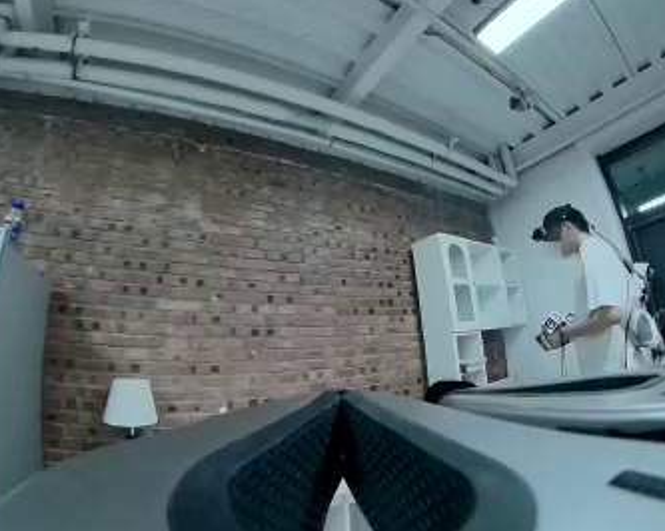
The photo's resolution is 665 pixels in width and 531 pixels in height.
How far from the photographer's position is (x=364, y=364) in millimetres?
1746

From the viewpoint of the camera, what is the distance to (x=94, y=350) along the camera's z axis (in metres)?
1.118

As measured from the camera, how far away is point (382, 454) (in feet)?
0.275

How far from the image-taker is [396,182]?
2.297 meters

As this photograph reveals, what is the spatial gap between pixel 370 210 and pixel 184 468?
2090mm

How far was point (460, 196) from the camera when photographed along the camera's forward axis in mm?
2701

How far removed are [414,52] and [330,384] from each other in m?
2.066

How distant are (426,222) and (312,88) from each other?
1334 millimetres

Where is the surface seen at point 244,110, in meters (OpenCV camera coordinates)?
(-0.496, -0.862, 1.522)

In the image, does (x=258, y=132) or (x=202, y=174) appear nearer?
(x=202, y=174)

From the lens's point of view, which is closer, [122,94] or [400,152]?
[122,94]

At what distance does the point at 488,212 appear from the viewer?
2.880 meters

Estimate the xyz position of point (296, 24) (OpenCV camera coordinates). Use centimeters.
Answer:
(-20.7, -135.1, 139.1)

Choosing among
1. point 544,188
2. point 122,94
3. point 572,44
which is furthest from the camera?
point 544,188

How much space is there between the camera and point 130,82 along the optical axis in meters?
1.194

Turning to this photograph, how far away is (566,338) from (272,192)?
176.4cm

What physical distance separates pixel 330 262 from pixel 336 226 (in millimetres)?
250

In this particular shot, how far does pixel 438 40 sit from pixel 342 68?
2.073ft

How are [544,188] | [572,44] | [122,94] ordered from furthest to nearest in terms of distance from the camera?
[544,188], [572,44], [122,94]

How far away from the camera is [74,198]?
119.5 cm

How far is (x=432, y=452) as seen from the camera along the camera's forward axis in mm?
66

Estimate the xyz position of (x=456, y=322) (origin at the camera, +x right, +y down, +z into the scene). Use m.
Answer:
(0.753, 0.356, 1.759)

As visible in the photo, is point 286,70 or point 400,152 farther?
point 400,152
